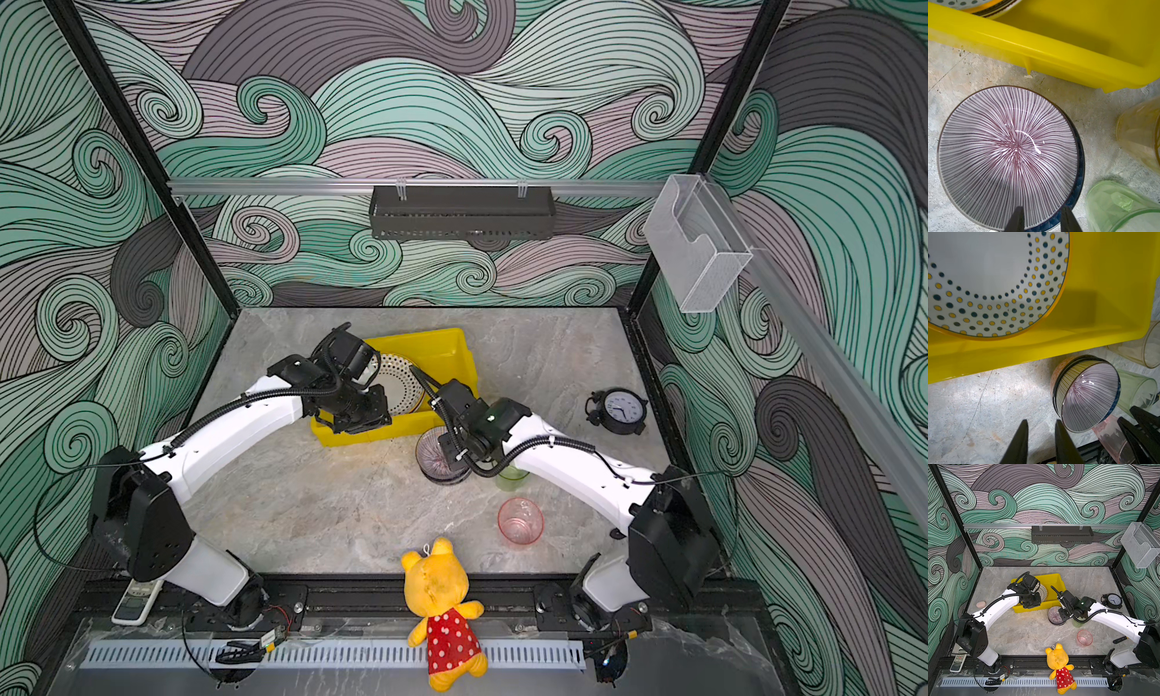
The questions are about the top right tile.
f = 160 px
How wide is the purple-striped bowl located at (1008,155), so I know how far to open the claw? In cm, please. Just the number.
11.9
